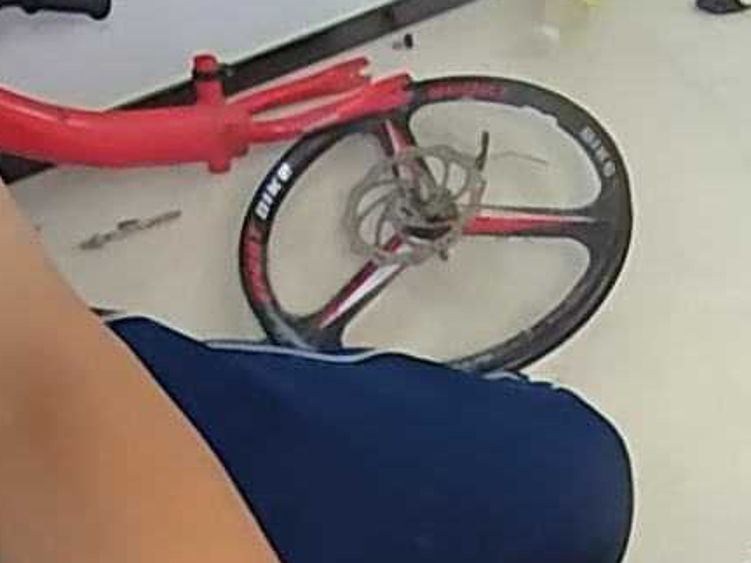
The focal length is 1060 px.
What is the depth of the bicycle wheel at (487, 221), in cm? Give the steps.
Edges: (241, 226), (632, 226)
Physical span ≈ 41.5 cm
Span in pixels = 632 − 241 = 391 px
Distance = focal length × physical span / span in pixels = 1060 × 41.5 / 391 = 112.5 cm
